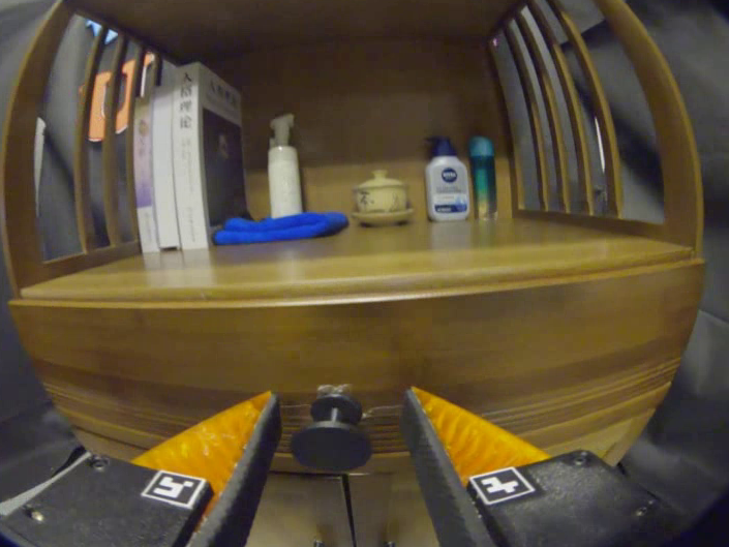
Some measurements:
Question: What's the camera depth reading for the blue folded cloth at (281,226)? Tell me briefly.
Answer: 36 centimeters or so.

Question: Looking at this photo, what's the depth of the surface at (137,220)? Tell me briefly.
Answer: About 35 centimeters.

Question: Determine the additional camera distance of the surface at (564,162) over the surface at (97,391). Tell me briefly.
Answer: Close to 15 centimeters.

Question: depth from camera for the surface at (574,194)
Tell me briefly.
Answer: Somewhere near 32 centimeters.

